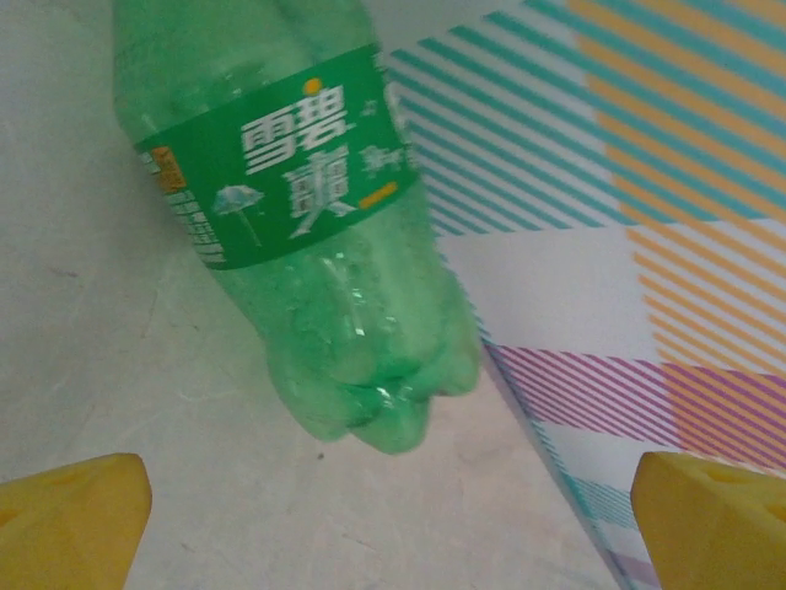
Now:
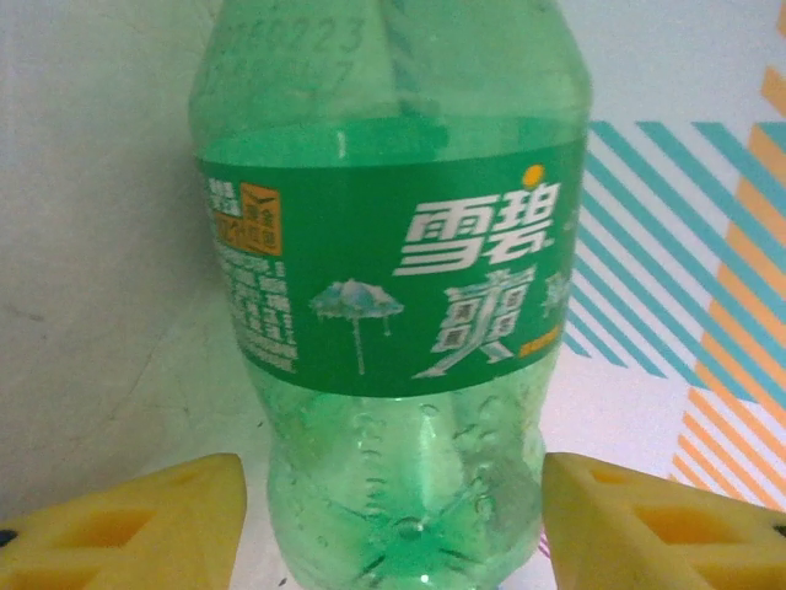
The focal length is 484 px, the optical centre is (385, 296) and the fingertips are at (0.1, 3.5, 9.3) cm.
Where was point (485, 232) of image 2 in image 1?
[293, 131]
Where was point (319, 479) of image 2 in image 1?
[278, 338]
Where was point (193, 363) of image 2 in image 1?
[189, 293]
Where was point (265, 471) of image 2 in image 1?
[263, 356]
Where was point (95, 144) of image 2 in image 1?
[75, 155]
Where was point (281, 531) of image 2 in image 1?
[280, 390]
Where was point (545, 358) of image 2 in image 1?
[392, 207]
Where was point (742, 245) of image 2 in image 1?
[606, 90]
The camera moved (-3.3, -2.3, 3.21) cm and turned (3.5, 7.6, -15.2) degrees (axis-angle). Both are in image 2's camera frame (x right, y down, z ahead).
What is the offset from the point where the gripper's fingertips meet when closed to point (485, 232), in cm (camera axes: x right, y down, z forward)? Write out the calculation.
In image 1: (293, 131)
Lens distortion: small
With the camera's turn undone = (293, 131) rotated by (-3.5, -7.6, 15.2) degrees = (272, 132)
Disparity in x = 272 - 485 = -213 px
Pixels from centre = 272 - 385 = -113 px
Depth = (focal length * move right - pixels from centre * move ahead) / disparity = (484 * (-3.3) - (-113) * 3.21) / (-213) = (-1597.2 - (-362.73)) / (-213) = -1234.47 / (-213) = 5.8 cm
Right of the camera = (x - centre x) * depth / focal length = (485 - 385) * 5.8 / 484 = 1.2 cm
Down from the camera = (y - centre y) * depth / focal length = (232 - 296) * 5.8 / 484 = -0.8 cm
From the fingertips = (right, down, depth) - fingertips = (1.2, -0.8, 5.8) - (0.1, 3.5, 9.3) = (1.1, -4.3, -3.5) cm
Between the fingers? no
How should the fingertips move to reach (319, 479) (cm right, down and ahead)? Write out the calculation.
In image 1: (278, 338)
Lens distortion: small
With the camera's turn undone = (278, 338) rotated by (-3.5, -7.6, 15.2) degrees = (196, 330)
Disparity in y = 330 - 479 = -149 px
Pixels from centre = 330 - 296 = 34 px
Depth = (focal length * move down - pixels from centre * move ahead) / disparity = (484 * (-2.3) - 34 * 3.21) / (-149) = (-1113.2 - 109.14) / (-149) = -1222.34 / (-149) = 8.2 cm
Right of the camera = (x - centre x) * depth / focal length = (319 - 385) * 8.2 / 484 = -1.1 cm
Down from the camera = (y - centre y) * depth / focal length = (479 - 296) * 8.2 / 484 = 3.1 cm
From the fingertips = (right, down, depth) - fingertips = (-1.1, 3.1, 8.2) - (0.1, 3.5, 9.3) = (-1.2, -0.4, -1.1) cm
Between the fingers? yes
